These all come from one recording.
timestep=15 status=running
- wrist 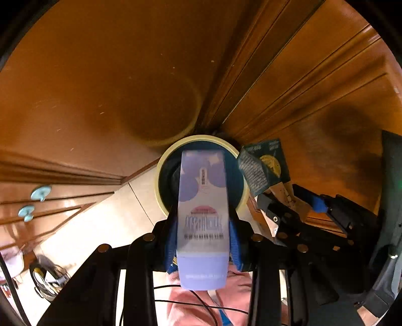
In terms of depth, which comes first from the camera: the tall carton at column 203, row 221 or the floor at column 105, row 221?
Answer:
the tall carton
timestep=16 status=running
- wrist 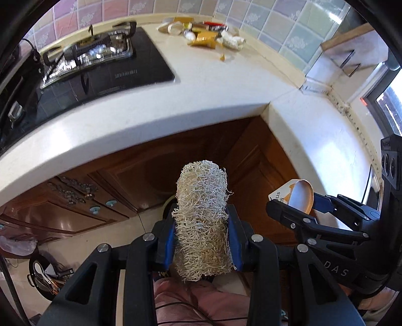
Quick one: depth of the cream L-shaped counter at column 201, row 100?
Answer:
around 19.9 centimeters
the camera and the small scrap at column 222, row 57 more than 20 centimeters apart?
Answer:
yes
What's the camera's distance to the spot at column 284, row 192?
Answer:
around 13.2 centimeters
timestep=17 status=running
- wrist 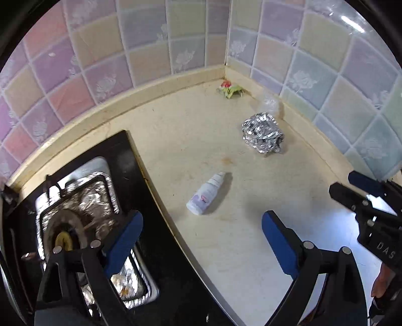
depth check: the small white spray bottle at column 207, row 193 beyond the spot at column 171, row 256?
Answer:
yes
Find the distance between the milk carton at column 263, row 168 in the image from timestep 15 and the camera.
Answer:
around 13.3 centimeters
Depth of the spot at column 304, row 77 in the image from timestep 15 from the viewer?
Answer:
around 12.5 centimeters
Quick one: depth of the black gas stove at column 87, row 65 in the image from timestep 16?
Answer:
around 17.9 centimeters
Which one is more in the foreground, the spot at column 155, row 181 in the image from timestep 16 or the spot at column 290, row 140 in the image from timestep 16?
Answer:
the spot at column 290, row 140 in the image from timestep 16
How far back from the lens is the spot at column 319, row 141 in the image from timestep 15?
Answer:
around 15.6 centimeters
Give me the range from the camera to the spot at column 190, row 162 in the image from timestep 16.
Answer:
around 40.0 centimeters
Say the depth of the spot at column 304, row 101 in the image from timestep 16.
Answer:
around 28.7 centimeters
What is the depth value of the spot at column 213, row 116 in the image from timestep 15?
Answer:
around 30.5 centimeters
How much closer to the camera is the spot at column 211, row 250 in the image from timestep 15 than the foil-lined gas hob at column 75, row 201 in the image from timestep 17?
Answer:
9.6 centimeters
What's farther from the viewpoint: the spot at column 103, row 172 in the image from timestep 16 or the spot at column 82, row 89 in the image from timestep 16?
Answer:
the spot at column 103, row 172 in the image from timestep 16
